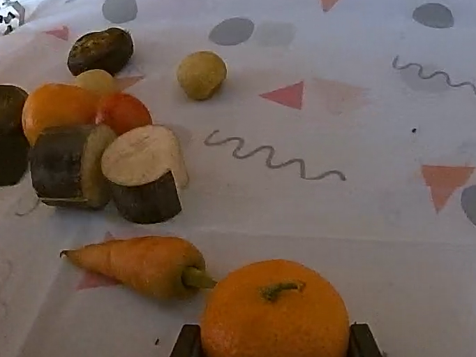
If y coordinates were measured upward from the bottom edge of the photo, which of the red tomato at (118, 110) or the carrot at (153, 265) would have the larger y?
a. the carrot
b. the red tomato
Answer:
b. the red tomato
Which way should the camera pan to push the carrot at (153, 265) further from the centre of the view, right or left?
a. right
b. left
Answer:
a. right
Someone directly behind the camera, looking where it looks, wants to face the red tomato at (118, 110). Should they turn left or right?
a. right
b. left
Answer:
b. left
